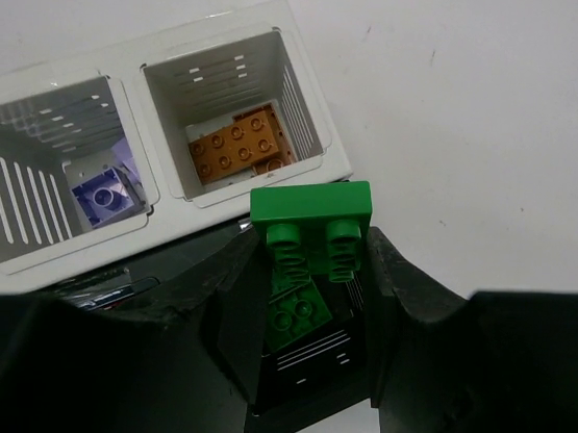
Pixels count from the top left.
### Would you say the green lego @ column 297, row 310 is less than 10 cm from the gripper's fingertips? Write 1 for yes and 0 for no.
0

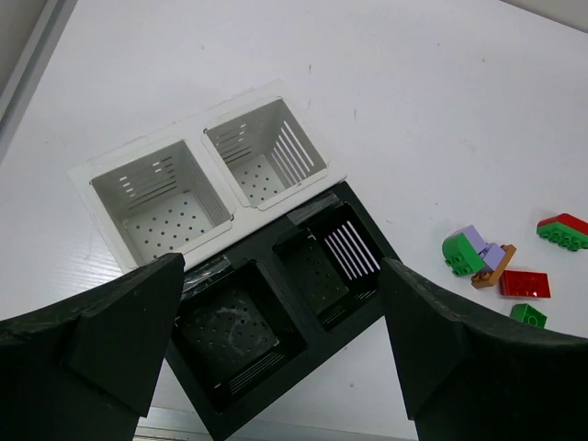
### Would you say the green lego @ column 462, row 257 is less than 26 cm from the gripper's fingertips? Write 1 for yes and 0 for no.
0

